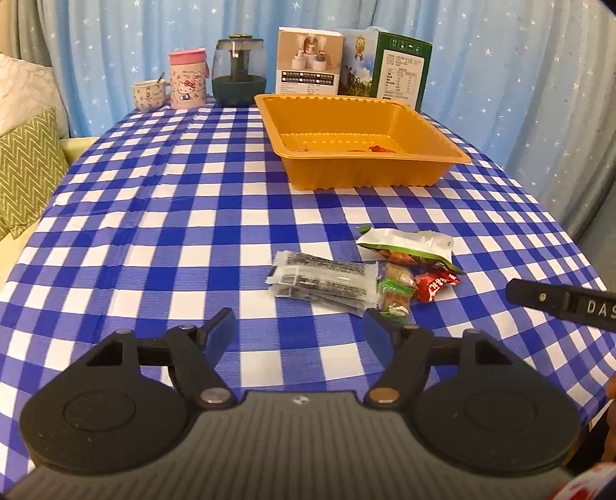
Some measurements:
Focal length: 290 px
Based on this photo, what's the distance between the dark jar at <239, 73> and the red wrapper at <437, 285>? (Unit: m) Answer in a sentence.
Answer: That's roughly 0.575 metres.
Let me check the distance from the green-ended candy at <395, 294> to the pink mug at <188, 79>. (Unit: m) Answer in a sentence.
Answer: My estimate is 0.603 metres.
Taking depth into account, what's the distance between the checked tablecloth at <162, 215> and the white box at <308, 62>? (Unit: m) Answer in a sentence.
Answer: That's roughly 0.438 metres.
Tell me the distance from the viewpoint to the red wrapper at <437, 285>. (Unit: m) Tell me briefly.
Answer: Roughly 0.225 metres.
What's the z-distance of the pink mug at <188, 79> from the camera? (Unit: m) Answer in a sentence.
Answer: I'd say 0.527 metres.
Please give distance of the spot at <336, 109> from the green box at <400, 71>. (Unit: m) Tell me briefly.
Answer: Close to 0.172 metres.
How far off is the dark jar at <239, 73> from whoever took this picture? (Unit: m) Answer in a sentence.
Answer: It's roughly 0.542 metres from the lens.
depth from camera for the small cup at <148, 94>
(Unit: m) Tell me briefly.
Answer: Estimated at 0.530 metres.
